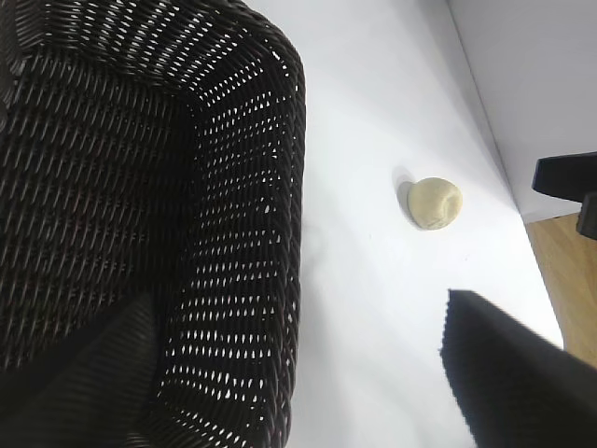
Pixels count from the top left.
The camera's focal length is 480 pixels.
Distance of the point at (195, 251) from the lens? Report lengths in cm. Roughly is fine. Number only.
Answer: 37
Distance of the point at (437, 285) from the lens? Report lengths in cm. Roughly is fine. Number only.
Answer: 58
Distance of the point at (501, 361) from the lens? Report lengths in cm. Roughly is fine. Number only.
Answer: 10
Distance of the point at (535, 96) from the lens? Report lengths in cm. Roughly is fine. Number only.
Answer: 71
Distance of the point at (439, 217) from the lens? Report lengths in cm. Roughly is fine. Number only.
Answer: 55
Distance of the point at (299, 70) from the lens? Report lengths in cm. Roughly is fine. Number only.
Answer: 35
